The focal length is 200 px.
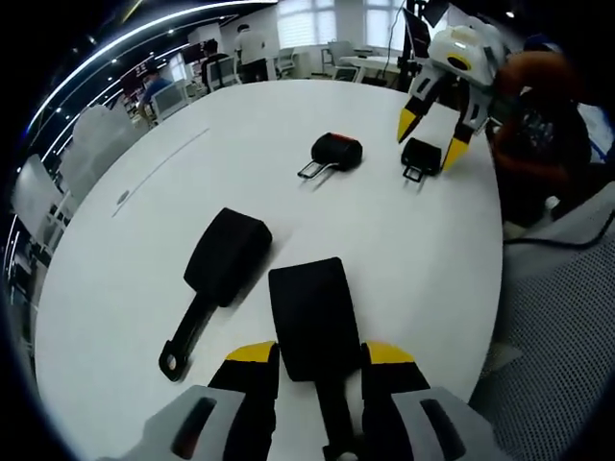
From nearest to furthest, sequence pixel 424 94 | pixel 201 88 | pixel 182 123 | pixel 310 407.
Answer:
pixel 310 407
pixel 424 94
pixel 182 123
pixel 201 88

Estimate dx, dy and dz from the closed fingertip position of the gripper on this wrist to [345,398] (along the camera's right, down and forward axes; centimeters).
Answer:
(1.5, 3.8, -1.4)

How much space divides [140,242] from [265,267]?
0.18 m

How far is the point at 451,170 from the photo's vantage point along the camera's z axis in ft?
0.70

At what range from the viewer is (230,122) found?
1.069ft

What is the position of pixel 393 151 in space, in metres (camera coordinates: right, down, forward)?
(0.102, -0.124, 0.234)

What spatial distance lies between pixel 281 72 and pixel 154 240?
3877mm

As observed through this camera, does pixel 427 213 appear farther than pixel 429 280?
Yes

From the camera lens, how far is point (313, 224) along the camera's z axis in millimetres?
175

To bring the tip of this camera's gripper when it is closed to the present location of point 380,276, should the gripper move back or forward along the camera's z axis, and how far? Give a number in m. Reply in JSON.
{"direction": "forward", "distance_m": 0.031}

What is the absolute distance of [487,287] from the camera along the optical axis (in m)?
0.13

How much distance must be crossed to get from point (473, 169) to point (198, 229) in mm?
364

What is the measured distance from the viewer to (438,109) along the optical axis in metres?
0.36

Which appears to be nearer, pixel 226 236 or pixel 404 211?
pixel 226 236

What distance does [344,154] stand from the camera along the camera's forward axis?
0.20 meters

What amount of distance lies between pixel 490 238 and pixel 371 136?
207 mm

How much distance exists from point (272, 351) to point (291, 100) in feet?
1.56

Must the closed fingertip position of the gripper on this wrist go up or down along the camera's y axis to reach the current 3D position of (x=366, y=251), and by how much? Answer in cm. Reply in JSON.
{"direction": "up", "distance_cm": 5.4}

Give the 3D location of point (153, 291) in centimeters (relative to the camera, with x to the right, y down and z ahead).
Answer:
(-15.7, 4.4, 14.6)

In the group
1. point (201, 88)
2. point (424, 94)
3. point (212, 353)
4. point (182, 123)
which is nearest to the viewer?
point (212, 353)

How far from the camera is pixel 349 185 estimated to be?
0.20 meters

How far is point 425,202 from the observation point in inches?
7.24

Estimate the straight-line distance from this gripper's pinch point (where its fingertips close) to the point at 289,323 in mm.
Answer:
25

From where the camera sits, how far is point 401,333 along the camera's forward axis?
123 millimetres

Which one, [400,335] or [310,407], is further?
[400,335]

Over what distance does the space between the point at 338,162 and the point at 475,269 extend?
175mm

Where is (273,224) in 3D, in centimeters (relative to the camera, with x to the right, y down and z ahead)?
(-3.8, -1.9, 17.8)
